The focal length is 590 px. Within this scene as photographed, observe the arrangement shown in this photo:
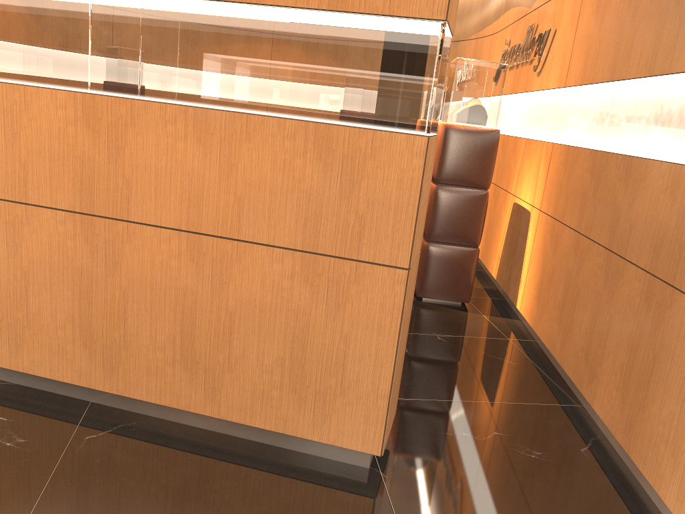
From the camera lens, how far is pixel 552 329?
3972 mm

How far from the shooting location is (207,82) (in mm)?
2351

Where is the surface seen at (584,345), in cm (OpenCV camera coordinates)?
(140, 51, 343)

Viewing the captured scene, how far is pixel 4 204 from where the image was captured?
2.68m

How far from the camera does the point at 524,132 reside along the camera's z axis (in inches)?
209

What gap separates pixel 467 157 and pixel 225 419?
301 cm

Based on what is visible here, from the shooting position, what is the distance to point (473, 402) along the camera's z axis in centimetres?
335

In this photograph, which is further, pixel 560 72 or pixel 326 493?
pixel 560 72

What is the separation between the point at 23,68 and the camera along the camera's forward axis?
8.28 feet

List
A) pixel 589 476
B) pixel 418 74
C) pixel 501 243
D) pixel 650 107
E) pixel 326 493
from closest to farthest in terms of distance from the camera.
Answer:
pixel 418 74 < pixel 326 493 < pixel 589 476 < pixel 650 107 < pixel 501 243

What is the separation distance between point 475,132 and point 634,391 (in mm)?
2536

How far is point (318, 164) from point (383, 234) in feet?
1.22

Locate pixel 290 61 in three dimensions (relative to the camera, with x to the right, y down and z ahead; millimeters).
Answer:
(-197, -743, 2260)

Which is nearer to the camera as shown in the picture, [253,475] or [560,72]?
[253,475]

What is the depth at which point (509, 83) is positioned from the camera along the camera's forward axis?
612cm

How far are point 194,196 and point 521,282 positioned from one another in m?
3.18

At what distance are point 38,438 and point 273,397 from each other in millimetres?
1015

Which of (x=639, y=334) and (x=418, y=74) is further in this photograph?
(x=639, y=334)

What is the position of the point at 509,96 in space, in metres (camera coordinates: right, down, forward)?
(1.71, -1.65, 6.07)

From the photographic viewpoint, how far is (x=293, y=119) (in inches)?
90.7

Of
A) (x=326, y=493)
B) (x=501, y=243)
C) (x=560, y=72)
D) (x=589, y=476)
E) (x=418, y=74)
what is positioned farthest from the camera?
(x=501, y=243)

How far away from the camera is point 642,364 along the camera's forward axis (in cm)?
275

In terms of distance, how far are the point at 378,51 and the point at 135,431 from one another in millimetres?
1937
